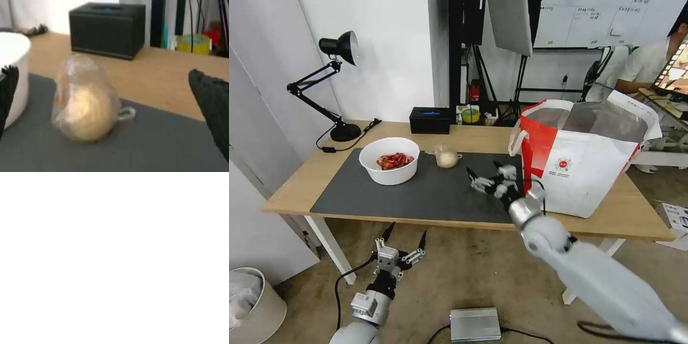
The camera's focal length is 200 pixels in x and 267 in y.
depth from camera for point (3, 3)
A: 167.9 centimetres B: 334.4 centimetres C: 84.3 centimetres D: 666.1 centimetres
C
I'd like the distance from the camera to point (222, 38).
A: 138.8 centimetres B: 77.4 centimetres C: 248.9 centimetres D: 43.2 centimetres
C
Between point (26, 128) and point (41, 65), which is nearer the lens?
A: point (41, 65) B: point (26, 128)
B
